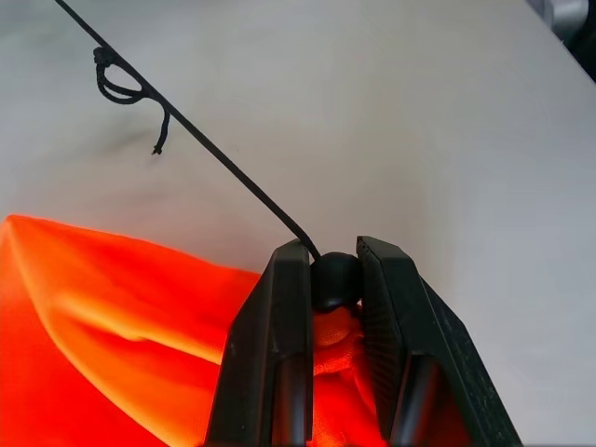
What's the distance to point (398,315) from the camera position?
2.6 in
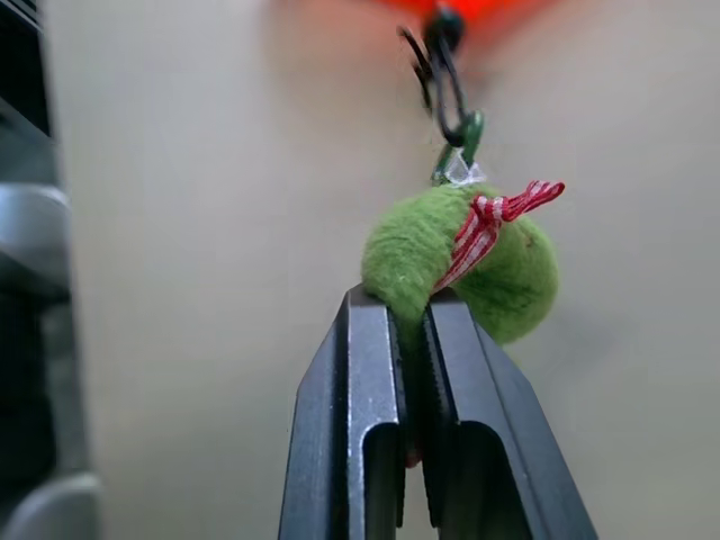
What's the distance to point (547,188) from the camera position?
3.8 in
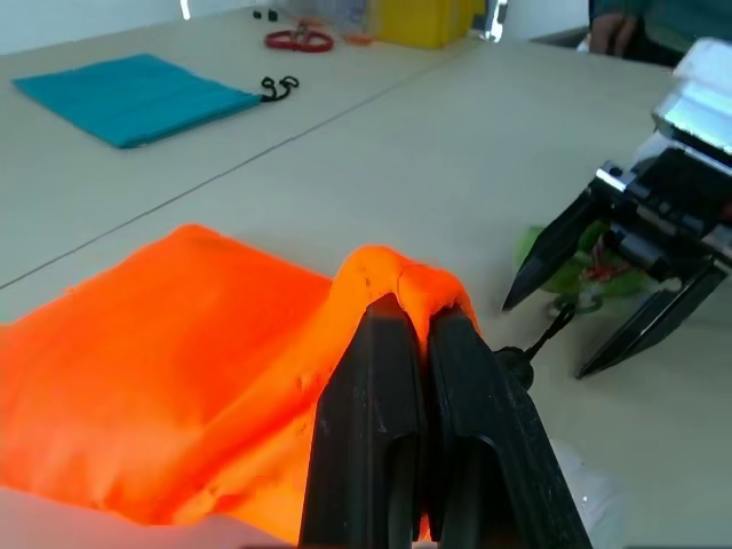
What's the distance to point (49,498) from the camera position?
5.4 in
